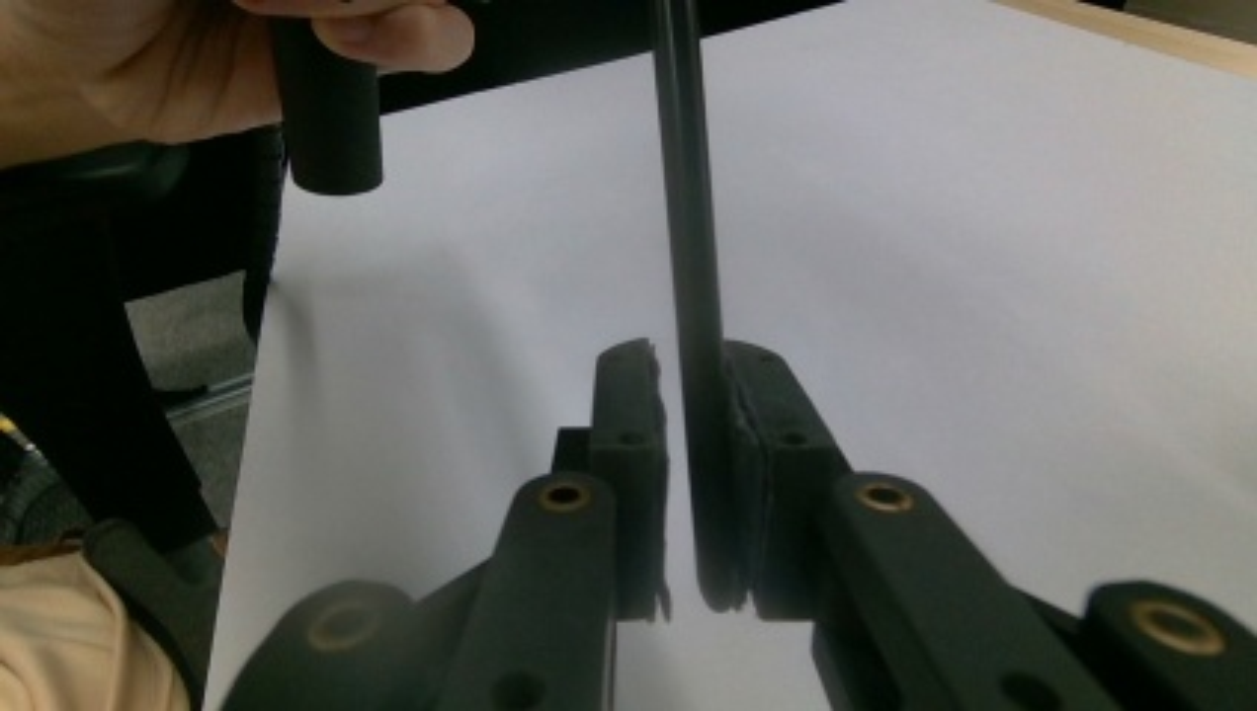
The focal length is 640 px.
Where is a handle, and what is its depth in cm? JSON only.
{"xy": [330, 84], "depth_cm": 15.7}
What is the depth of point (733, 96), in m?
0.401
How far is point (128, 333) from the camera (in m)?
0.371
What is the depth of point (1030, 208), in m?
0.274
